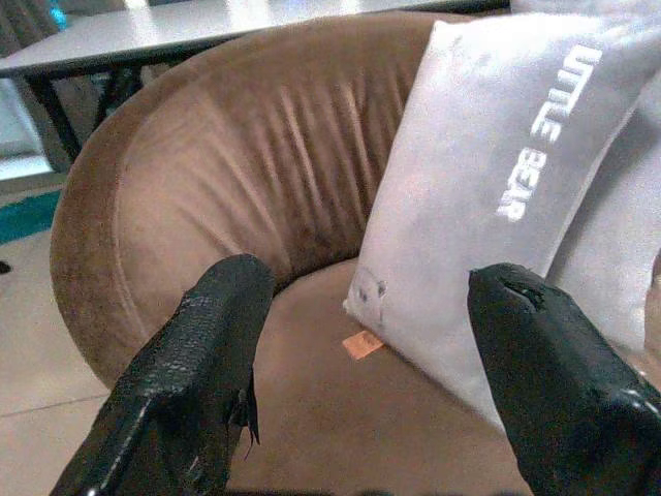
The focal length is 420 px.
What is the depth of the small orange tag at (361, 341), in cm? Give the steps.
Actual span ≈ 3.8 cm
Opposite edges: (356, 332), (369, 355)
Span in the image = sqrt((369 - 356)^2 + (355 - 332)^2) = 26 px
Distance = focal length * actual span / span in the image = 420 * 3.8 / 26 = 61.4 cm
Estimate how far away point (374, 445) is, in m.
0.471
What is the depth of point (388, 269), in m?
0.499
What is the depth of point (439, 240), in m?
0.445
